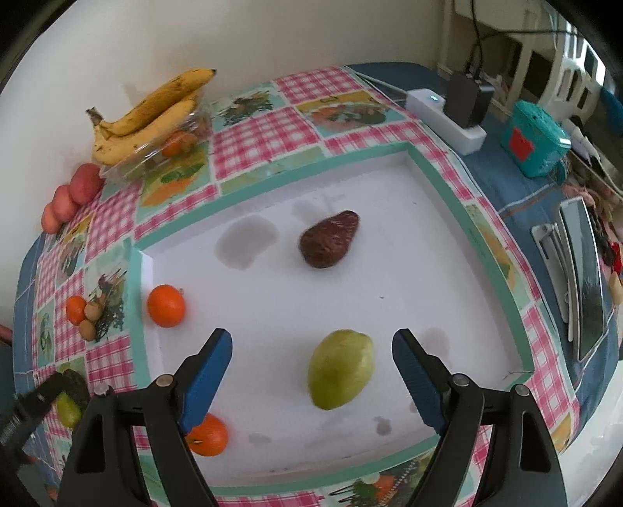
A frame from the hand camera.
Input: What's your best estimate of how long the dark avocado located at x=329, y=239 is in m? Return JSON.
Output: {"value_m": 0.048}
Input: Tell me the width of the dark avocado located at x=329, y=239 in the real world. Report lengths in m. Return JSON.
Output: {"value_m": 0.031}
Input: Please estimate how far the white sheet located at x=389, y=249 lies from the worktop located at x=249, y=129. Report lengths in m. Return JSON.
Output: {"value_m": 0.239}
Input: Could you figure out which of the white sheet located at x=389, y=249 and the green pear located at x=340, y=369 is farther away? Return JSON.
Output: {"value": "white sheet"}
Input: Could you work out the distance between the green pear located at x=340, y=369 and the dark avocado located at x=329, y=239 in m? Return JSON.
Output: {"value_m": 0.085}
